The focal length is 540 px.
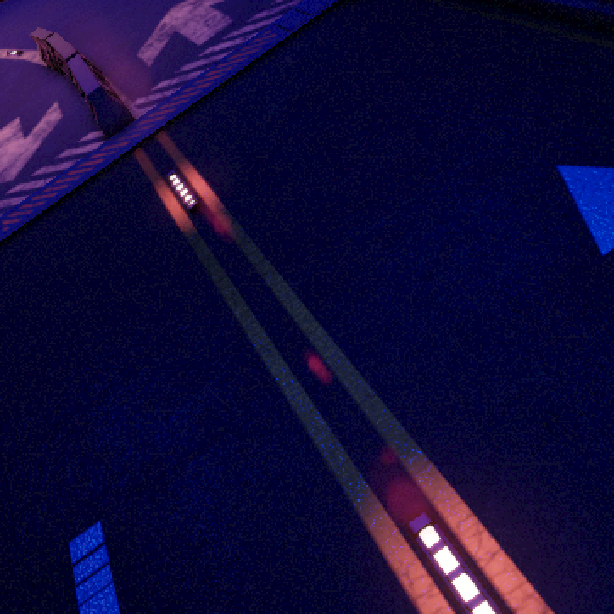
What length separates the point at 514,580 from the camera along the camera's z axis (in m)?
3.45

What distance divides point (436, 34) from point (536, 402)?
5.71 m

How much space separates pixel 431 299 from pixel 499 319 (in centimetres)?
62

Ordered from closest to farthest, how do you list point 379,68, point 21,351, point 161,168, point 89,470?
1. point 89,470
2. point 21,351
3. point 379,68
4. point 161,168

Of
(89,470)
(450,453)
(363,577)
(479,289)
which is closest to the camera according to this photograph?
(363,577)

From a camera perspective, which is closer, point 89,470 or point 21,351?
point 89,470

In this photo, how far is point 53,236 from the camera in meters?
8.49

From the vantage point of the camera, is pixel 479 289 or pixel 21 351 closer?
pixel 479 289

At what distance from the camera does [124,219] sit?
26.0 ft

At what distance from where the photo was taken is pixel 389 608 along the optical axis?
3.60 meters

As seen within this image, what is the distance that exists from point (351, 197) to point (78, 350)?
375 centimetres

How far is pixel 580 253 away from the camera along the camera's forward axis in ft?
15.3

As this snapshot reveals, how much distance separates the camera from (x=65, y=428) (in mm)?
5750

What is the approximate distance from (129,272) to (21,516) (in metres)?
3.16

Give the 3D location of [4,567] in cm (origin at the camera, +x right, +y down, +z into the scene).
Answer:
(-286, 244, 495)

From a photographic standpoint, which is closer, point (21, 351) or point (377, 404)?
point (377, 404)

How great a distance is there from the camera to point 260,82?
29.1 ft

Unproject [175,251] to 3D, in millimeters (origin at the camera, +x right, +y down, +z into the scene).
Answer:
(-1721, -717, 6924)

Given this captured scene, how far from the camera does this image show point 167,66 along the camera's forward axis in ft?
36.0

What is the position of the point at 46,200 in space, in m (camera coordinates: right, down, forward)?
(-4.58, -1.86, 9.21)

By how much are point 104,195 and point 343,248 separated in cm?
481

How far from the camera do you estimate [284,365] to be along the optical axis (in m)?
5.14

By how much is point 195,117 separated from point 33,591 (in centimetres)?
719
